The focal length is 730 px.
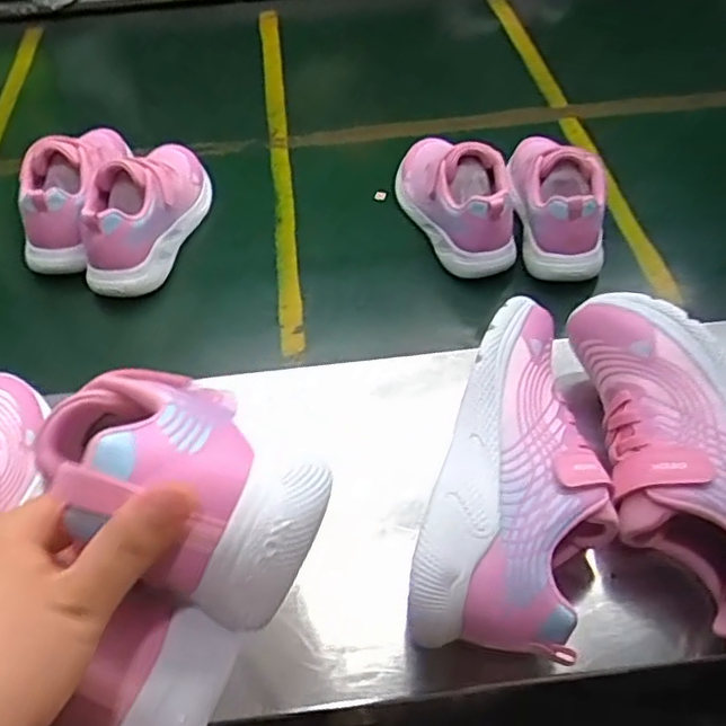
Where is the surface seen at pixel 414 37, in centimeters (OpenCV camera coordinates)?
(9.0, -57.0, 127.1)

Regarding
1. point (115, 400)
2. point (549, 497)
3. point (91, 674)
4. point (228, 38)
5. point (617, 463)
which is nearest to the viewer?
point (91, 674)

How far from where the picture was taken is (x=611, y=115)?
0.86 m

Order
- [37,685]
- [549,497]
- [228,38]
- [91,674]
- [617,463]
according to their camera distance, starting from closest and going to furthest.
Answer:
[37,685]
[91,674]
[549,497]
[617,463]
[228,38]

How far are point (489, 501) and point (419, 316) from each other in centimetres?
27.1

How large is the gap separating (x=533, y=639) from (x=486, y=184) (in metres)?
0.44

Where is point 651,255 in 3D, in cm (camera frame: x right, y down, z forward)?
(28.7, -10.7, 72.4)

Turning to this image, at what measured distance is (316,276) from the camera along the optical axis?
2.335 ft

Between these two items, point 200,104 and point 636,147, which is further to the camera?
point 200,104

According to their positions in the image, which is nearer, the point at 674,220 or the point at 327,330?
the point at 327,330

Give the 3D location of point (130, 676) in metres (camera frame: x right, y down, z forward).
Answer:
(-0.085, 0.114, 0.264)

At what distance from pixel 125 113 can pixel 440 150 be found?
2.146ft

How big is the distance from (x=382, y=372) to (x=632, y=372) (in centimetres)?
21.1

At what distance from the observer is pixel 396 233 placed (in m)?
0.75

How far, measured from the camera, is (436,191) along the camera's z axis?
0.68 meters

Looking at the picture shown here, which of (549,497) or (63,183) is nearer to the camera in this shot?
(549,497)

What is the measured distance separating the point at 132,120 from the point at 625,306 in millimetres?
952

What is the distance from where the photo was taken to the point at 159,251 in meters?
0.69

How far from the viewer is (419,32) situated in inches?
49.33

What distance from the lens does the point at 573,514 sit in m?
0.42

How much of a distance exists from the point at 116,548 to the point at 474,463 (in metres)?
0.25

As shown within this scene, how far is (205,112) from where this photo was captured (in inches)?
46.83

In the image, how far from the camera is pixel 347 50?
1314 mm
